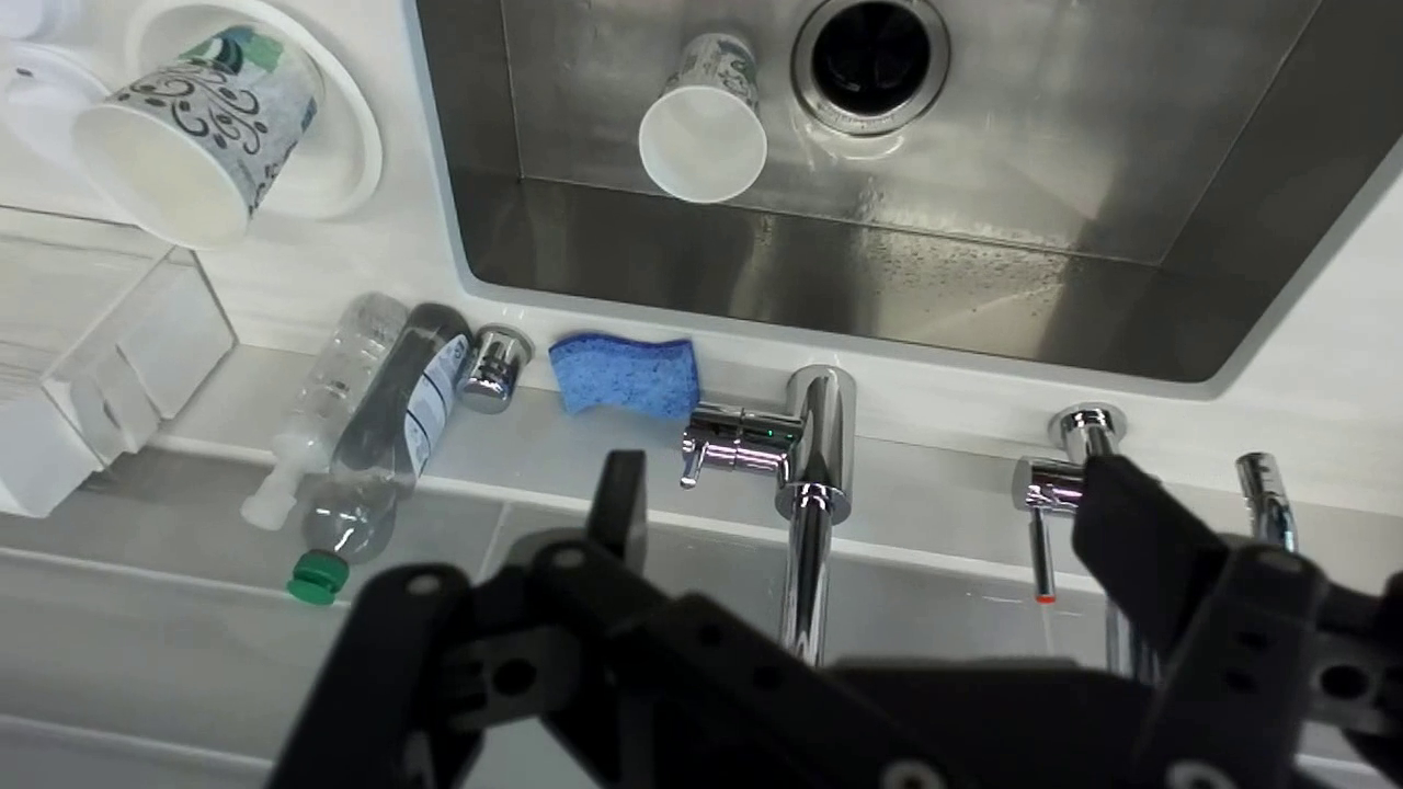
Check whether the width of the paper cup is under 0.2m. Answer yes or no.
=> Yes
Depth to the blue sponge, please. (Unit: metres) Digits only.
=> 0.615
Please estimate the real-world length of the paper cup, taking its longest visible dimension. (Unit: metres) Digits only.
=> 0.124
